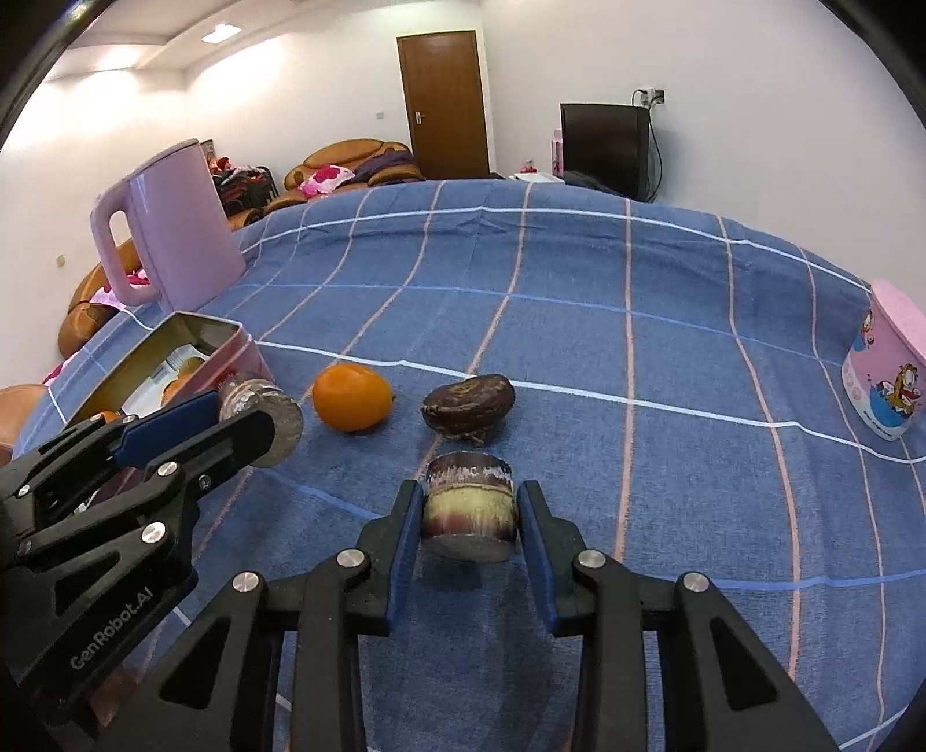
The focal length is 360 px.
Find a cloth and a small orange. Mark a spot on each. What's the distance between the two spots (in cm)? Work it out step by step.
Cloth: at (667, 458), depth ~ 14.4 cm
Small orange: at (352, 398), depth ~ 15.7 cm
Gap in the image plane ~ 14.7 cm
Depth gap = 15.7 - 14.4 = 1.3 cm
Total distance = sqrt(gap in the image plane**2 + depth gap**2) = sqrt(14.7**2 + 1.3**2) = 14.8 cm
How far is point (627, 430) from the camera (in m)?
0.16
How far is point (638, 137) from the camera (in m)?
0.99
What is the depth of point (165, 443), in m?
0.10
